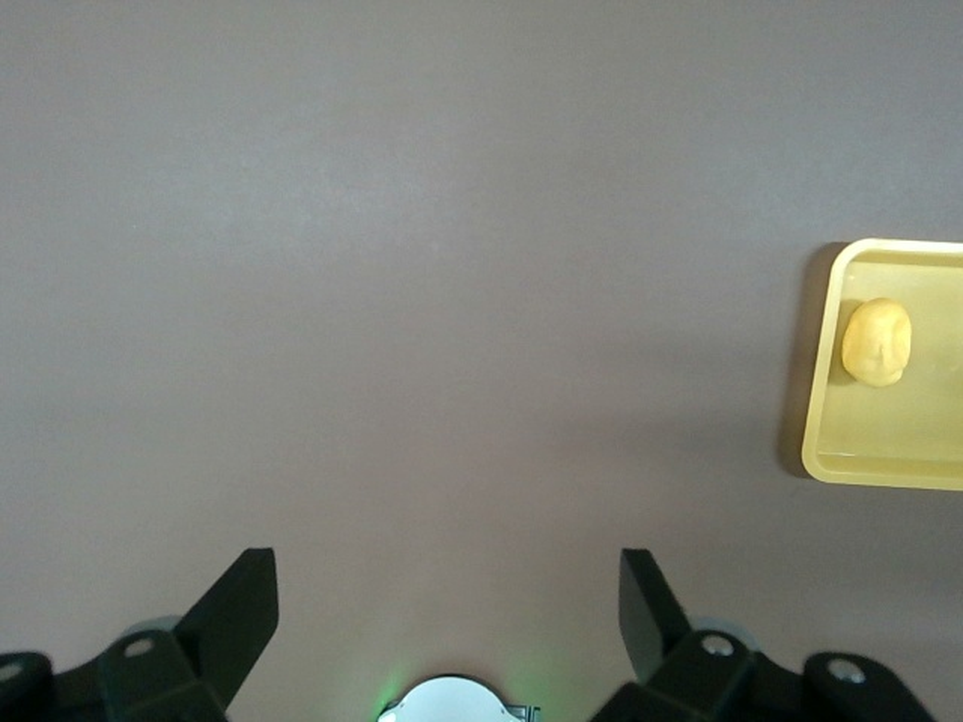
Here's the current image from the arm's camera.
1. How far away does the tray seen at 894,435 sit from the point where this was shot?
about 24.7 inches
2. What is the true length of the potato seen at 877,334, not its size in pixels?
about 3.5 inches
